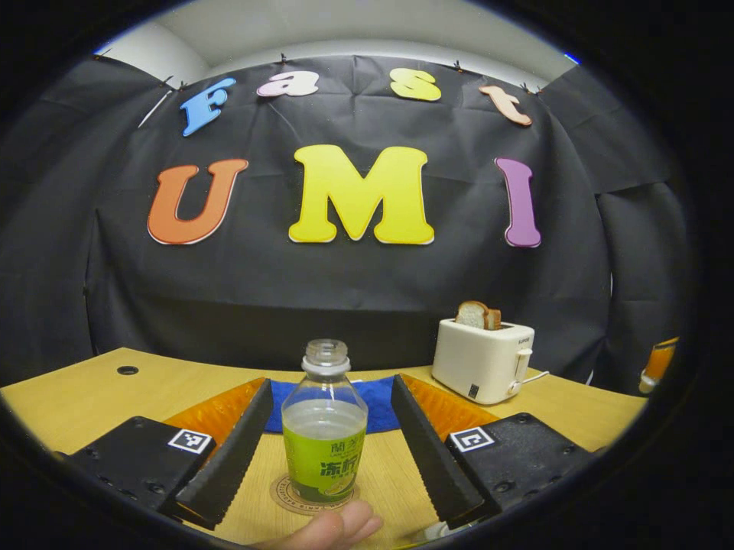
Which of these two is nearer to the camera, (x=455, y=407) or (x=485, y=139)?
(x=455, y=407)

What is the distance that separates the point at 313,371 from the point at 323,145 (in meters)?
0.535

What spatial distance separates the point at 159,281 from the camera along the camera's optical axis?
38.9 cm

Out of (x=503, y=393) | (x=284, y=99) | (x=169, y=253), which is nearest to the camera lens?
(x=503, y=393)

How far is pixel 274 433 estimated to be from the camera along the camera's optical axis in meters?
0.231

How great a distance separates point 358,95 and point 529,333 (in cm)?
75.2

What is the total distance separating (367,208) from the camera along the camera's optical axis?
47.9 cm

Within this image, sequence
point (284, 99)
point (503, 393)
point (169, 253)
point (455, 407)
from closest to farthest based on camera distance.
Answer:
point (455, 407)
point (503, 393)
point (169, 253)
point (284, 99)

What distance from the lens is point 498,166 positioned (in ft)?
1.817

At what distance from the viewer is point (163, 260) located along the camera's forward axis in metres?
0.395

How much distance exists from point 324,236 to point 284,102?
479mm

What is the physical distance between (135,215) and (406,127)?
73.8 centimetres

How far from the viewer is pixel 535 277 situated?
0.552 m

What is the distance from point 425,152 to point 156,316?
77.5 centimetres

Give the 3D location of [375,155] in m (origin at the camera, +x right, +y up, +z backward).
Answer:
(0.027, 0.306, -0.493)

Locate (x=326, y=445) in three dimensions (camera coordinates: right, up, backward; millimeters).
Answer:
(-17, -102, -98)

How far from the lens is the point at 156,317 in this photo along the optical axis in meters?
0.387

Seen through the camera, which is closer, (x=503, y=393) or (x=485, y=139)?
(x=503, y=393)

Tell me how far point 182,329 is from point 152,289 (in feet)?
0.422

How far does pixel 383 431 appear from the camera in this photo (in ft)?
0.869

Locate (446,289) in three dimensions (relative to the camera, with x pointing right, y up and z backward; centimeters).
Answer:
(17.2, -3.6, -50.9)

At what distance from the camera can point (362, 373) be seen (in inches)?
18.38
